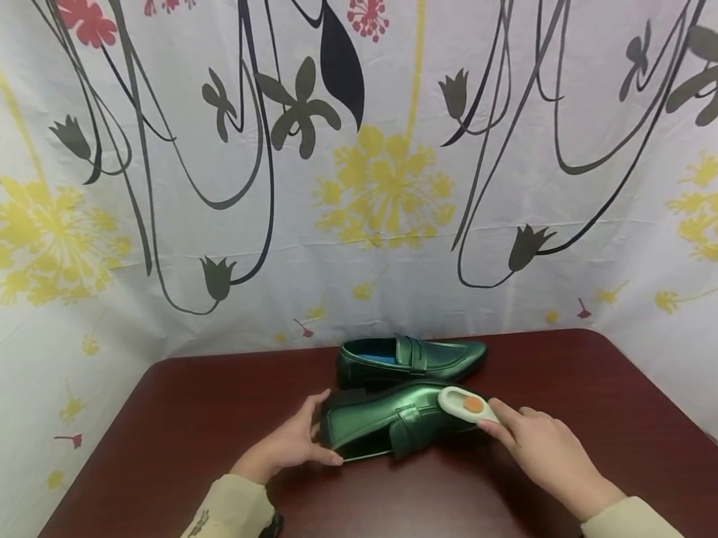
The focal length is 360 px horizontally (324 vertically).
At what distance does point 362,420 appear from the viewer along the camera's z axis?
1.799ft

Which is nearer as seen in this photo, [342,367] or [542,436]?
[542,436]

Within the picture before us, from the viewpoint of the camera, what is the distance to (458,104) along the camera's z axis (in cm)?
54.4

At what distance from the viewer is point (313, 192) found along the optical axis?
599 millimetres

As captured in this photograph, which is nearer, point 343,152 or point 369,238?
point 343,152

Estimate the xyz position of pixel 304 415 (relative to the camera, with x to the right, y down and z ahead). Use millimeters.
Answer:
(-83, 248, 540)

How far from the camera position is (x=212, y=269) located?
0.658m

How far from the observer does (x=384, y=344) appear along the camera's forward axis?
70.0 centimetres

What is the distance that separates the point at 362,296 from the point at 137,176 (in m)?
0.465

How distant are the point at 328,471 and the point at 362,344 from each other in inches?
9.56

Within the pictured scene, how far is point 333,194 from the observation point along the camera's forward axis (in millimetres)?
603

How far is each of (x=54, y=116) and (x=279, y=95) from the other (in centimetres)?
33.0

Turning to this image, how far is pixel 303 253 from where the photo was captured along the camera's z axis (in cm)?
65.8

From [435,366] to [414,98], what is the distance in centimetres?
50.1

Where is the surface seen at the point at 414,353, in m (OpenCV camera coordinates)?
(0.102, 0.175, 0.672)

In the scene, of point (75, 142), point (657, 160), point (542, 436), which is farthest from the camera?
point (657, 160)

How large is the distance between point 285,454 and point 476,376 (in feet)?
1.287

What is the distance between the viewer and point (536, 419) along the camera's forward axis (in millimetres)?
466

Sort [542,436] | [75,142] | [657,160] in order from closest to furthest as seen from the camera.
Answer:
[542,436] < [75,142] < [657,160]

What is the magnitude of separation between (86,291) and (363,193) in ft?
1.652

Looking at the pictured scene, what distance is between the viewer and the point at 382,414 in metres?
0.548

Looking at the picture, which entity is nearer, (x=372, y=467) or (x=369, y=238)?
(x=372, y=467)

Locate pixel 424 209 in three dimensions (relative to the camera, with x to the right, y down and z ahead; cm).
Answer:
(11.5, -11.7, 63.5)
